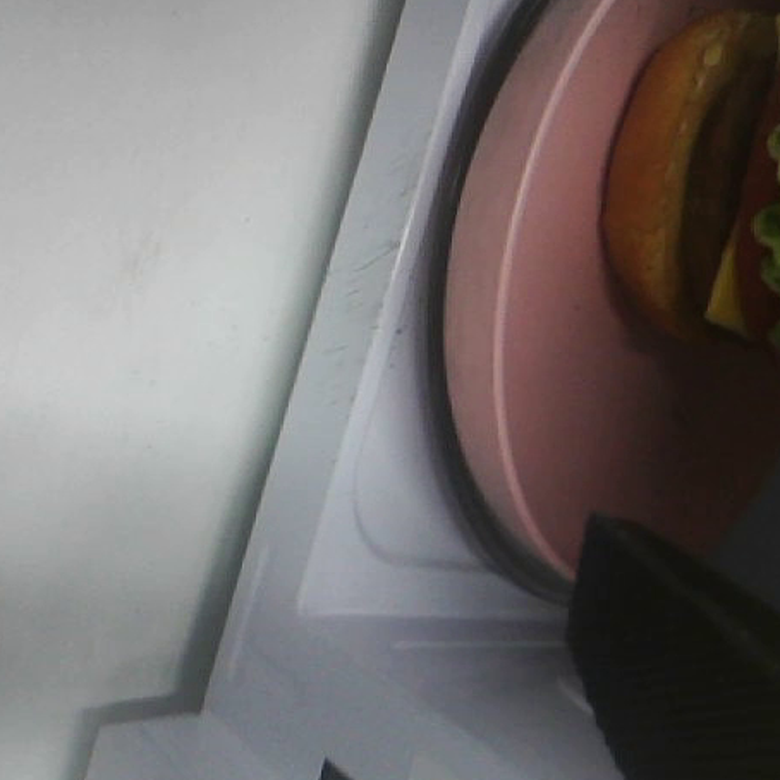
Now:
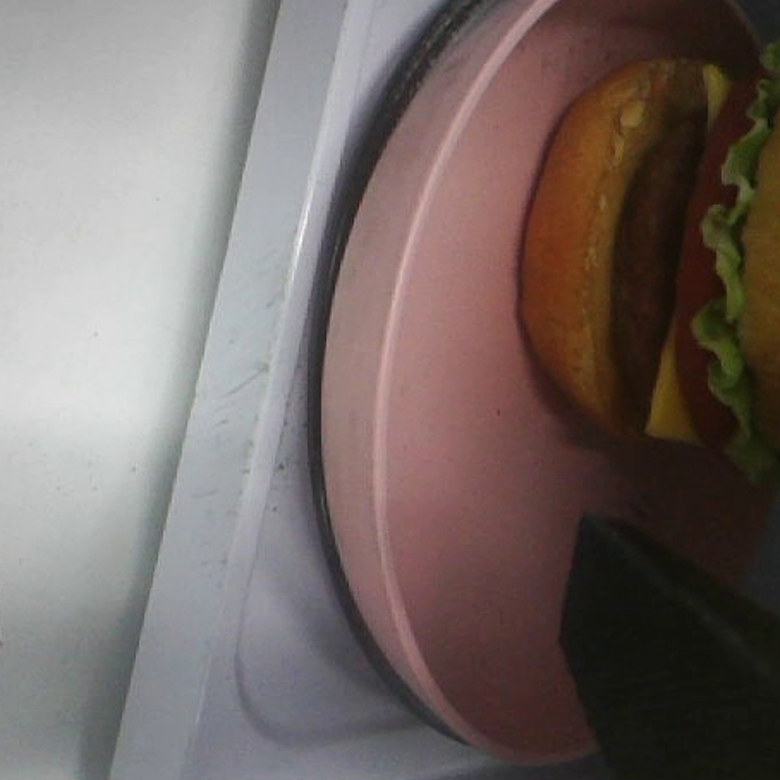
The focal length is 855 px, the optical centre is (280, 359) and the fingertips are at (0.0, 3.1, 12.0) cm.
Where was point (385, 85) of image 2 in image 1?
[513, 12]
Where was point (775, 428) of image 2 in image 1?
out of view
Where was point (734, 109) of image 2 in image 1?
out of view
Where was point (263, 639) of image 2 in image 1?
[375, 472]
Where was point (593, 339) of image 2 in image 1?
[666, 242]
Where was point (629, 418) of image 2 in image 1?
[689, 313]
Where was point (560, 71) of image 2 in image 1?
[652, 17]
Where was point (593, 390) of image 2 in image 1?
[661, 286]
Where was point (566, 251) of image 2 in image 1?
[648, 166]
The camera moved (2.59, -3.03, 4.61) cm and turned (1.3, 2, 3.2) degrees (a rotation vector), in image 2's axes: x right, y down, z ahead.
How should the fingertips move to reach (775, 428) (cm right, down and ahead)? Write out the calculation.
In image 1: out of view, so can't triangulate
Depth ≈ 19.3 cm
Right of the camera ≈ 11.0 cm
Down from the camera ≈ 1.5 cm
Offset = (right, down, depth) - fingertips = (11.0, 1.5, 19.3) - (0.0, 3.1, 12.0) = (11.0, -1.6, 7.3) cm
If I closed now, would that point be between the fingertips? no
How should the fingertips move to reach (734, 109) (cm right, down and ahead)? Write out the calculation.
In image 1: out of view, so can't triangulate
Depth ≈ 20.1 cm
Right of the camera ≈ 10.5 cm
Down from the camera ≈ -5.8 cm
Offset = (right, down, depth) - fingertips = (10.5, -5.8, 20.1) - (0.0, 3.1, 12.0) = (10.5, -8.9, 8.1) cm
If I closed now, would that point be between the fingertips? no
